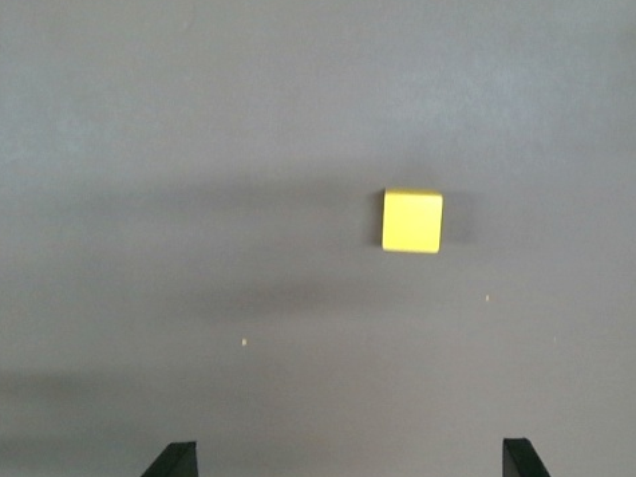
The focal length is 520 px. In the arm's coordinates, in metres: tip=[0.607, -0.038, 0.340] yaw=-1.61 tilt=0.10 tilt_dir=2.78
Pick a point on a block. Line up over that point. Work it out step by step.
Block: at (411, 223)
Where the gripper would land: (381, 248)
Error right in the picture ≈ 0.028 m
Error up in the picture ≈ 0.031 m
Picture right, in the arm's axes = (cos(yaw), sin(yaw)) = (cos(-1.61), sin(-1.61)) = (-0.039, -0.999)
Picture up, in the arm's axes = (-sin(yaw), cos(yaw)) = (0.999, -0.039)
Move = error right * picture right + error up * picture up = 0.028 * (-0.039, -0.999) + 0.031 * (0.999, -0.039) = (0.030, -0.029) m
New position = tip + move = (0.607, -0.038) + (0.030, -0.029) = (0.637, -0.067) m
Distance to move = sqrt(0.030^2 + (-0.029)^2) = 0.042 m
Lined up already (within 0.02 m)? 0.042 >= 0.02, so no
